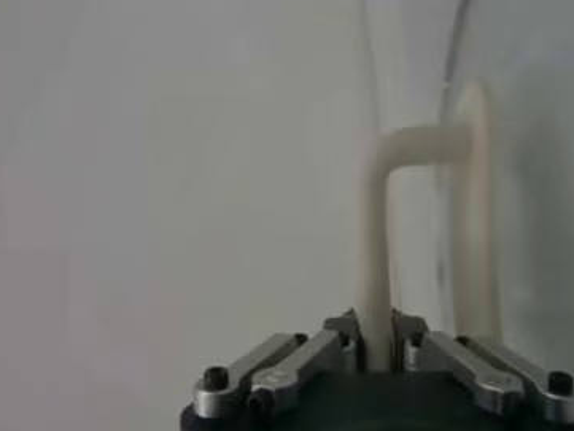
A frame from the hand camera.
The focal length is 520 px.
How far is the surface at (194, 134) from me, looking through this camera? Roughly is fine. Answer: 53 centimeters
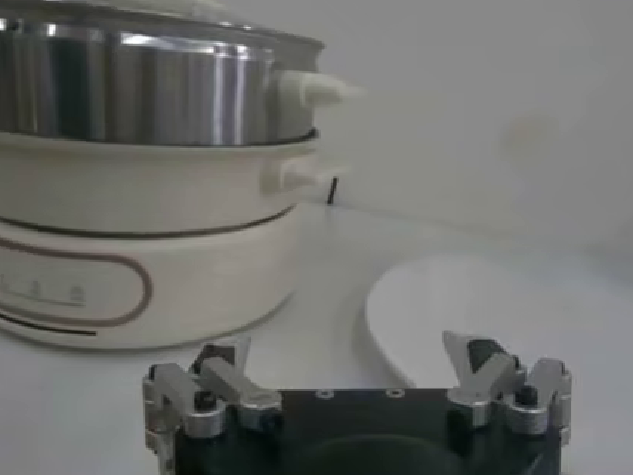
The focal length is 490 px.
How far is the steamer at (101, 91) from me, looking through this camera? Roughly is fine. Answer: 27 centimeters
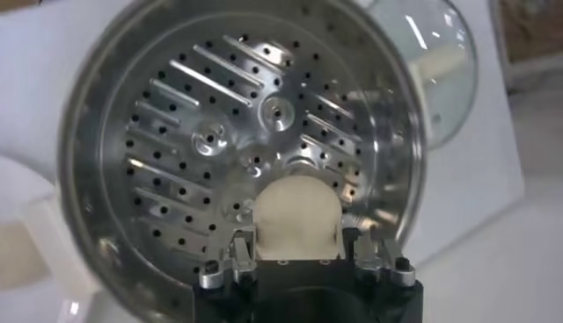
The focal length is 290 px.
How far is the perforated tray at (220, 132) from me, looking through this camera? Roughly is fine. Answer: 28 centimeters
